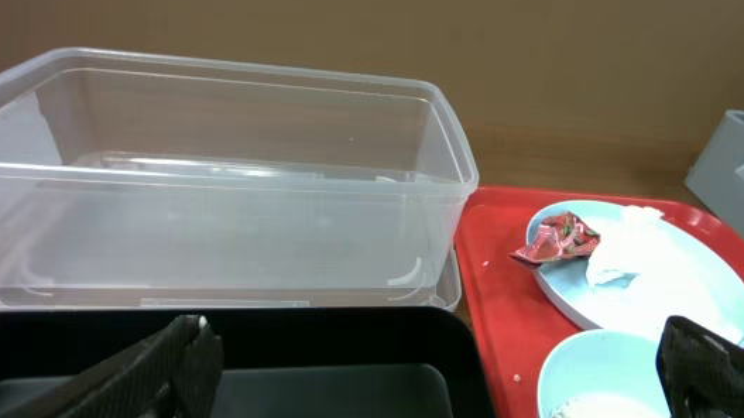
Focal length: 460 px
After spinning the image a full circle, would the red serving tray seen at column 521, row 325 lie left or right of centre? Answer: right
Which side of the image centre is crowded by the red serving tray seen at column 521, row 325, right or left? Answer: right
